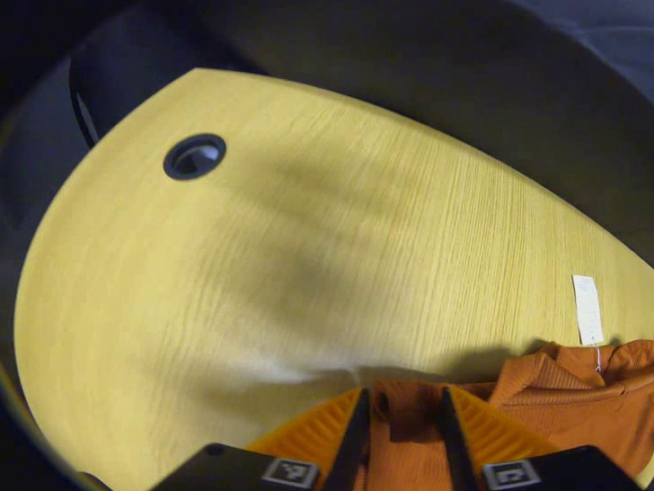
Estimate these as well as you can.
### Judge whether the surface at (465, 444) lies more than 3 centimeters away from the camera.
yes

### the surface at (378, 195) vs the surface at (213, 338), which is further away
The surface at (378, 195) is the farther one.

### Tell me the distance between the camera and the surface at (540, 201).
26.0 centimeters or so.

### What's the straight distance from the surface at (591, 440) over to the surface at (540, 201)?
Approximately 31.2 centimeters.

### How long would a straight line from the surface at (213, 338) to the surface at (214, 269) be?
Somewhere around 5.4 centimeters.

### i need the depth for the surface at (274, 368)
17.3 centimeters.

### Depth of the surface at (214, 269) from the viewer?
Close to 19.9 centimeters.

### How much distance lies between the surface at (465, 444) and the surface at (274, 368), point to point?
The distance is about 13.1 centimeters.

